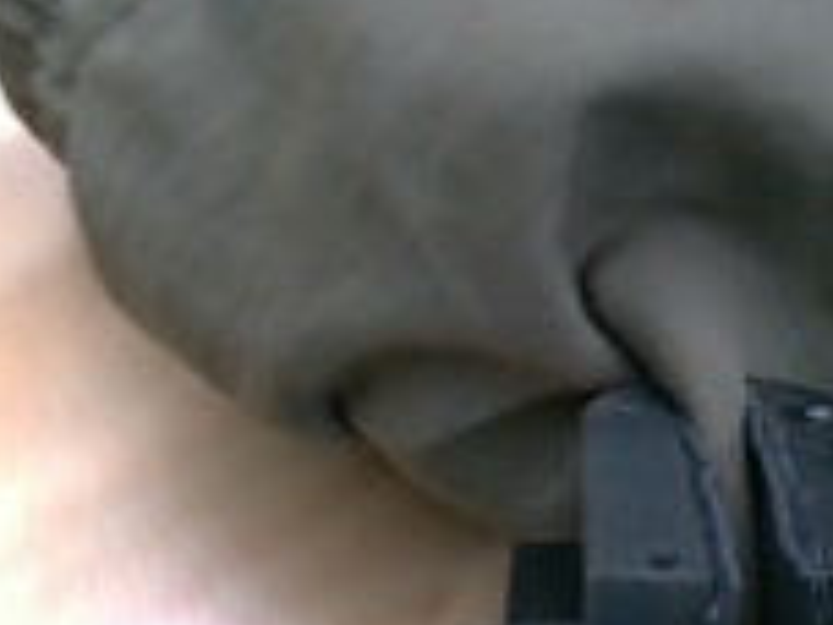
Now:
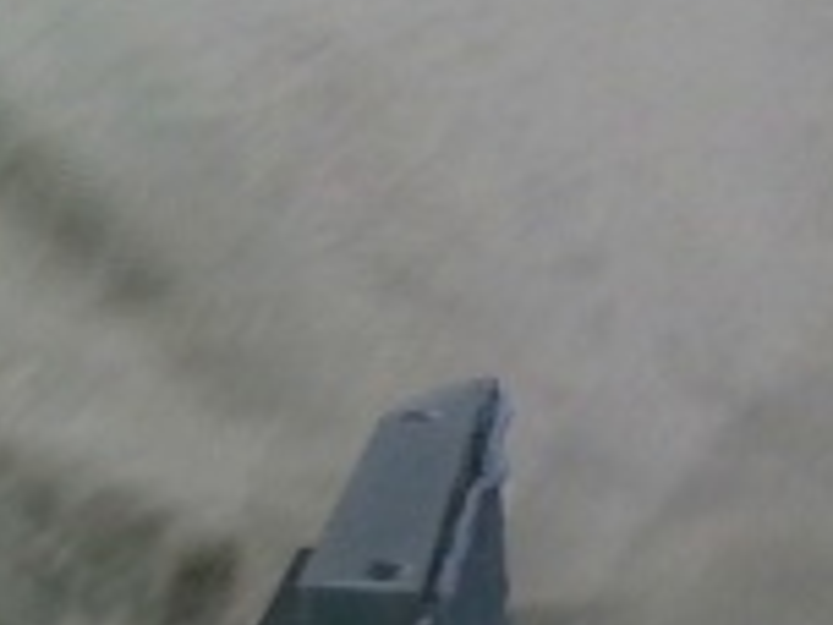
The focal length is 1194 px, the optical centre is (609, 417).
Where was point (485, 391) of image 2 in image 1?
moved
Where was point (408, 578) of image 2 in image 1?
moved
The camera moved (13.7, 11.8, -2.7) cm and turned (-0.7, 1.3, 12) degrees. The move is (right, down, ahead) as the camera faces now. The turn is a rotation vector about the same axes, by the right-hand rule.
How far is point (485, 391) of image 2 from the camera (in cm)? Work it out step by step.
In image 1: it moved, so can't triangulate
Estimated depth ~ 10.1 cm
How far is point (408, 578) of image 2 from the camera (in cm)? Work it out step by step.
In image 1: it moved, so can't triangulate
Estimated depth ~ 7.4 cm
